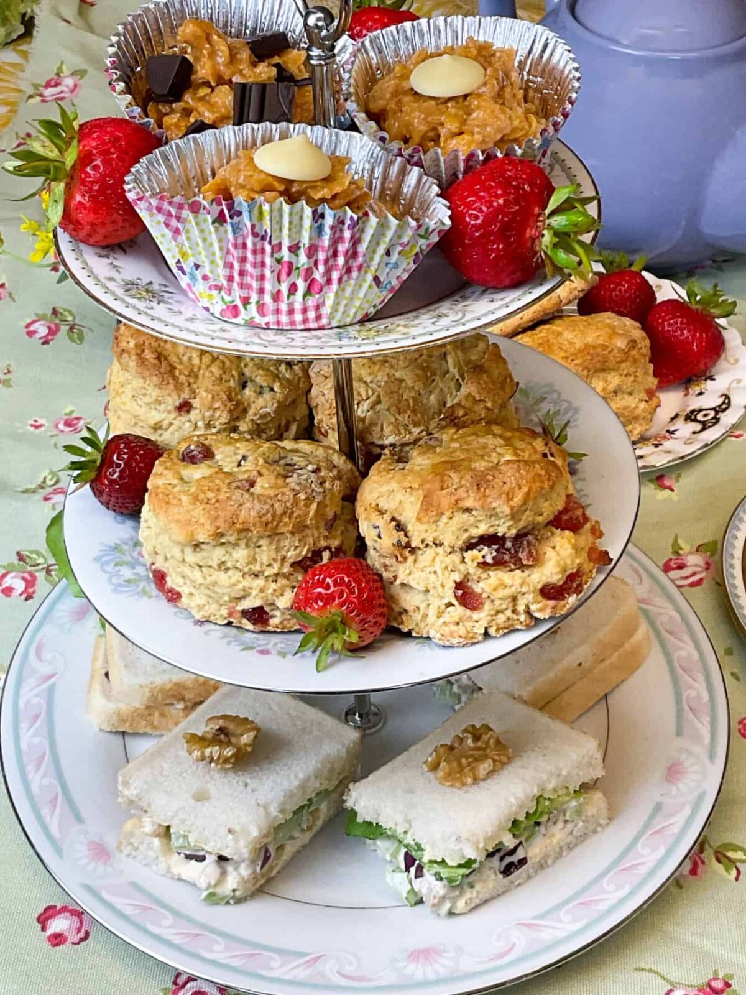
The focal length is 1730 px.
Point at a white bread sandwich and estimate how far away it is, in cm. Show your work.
Location: (485, 811)
Opposite edges: (374, 847), (601, 751)
Size in the image = √((601 - 374)² + (847 - 751)²) = 246 px
Real size ≈ 8.5 cm
Distance from the camera = focal length × real size / size in the image = 1730 × 8.5 / 246 = 59.8 cm
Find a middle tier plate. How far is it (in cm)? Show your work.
Location: (395, 650)
Opposite edges: (128, 638), (638, 475)
Size in the image = √((638 - 128)² + (638 - 475)²) = 535 px
Real size ≈ 17.3 cm
Distance from the camera = focal length × real size / size in the image = 1730 × 17.3 / 535 = 55.9 cm
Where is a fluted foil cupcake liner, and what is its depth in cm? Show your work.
Location: (283, 234)
Opposite edges: (137, 210), (432, 246)
Size in the image = √((432 - 137)² + (246 - 210)²) = 297 px
Real size ≈ 8.7 cm
Distance from the camera = focal length × real size / size in the image = 1730 × 8.7 / 297 = 50.7 cm
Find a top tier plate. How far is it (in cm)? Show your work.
Location: (390, 331)
Opposite edges: (99, 303), (561, 280)
Size in the image = √((561 - 99)² + (303 - 280)²) = 463 px
Real size ≈ 13.7 cm
Distance from the camera = focal length × real size / size in the image = 1730 × 13.7 / 463 = 51.2 cm
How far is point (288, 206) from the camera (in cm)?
48.4
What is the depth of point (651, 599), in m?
0.71
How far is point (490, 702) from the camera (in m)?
0.64
